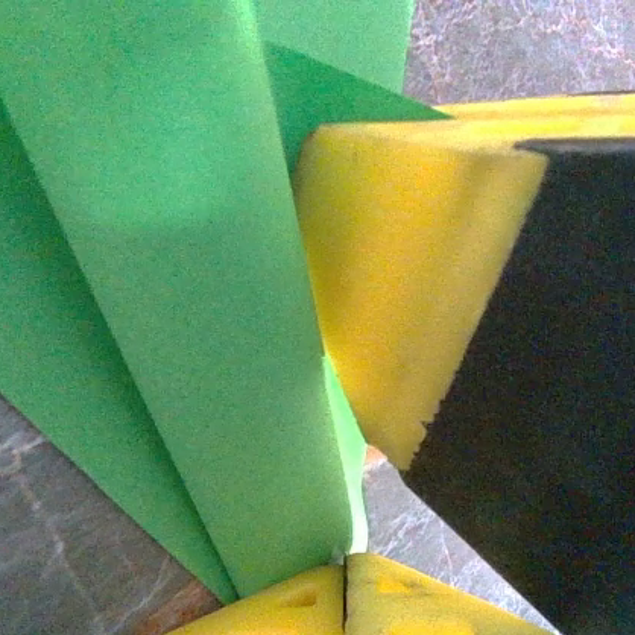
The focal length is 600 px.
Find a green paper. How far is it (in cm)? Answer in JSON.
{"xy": [145, 120], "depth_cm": 5.2}
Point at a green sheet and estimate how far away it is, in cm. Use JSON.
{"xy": [360, 37], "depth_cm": 8.3}
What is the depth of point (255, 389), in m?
0.069
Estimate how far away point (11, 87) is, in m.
0.048
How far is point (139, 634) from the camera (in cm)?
7.2
